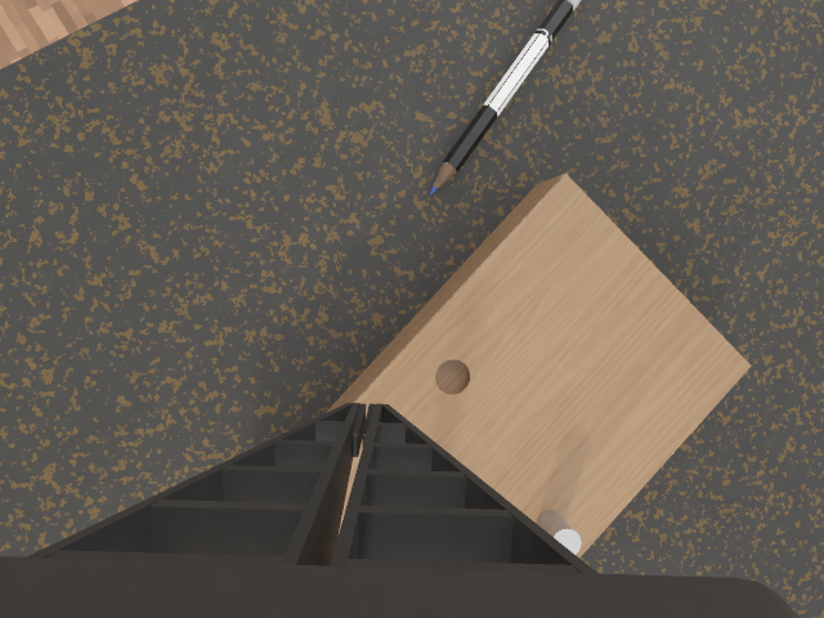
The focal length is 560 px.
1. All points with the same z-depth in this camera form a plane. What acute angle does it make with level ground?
8°.
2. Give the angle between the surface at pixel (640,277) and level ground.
0°.
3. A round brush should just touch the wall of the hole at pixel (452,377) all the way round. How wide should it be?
0.6 in.
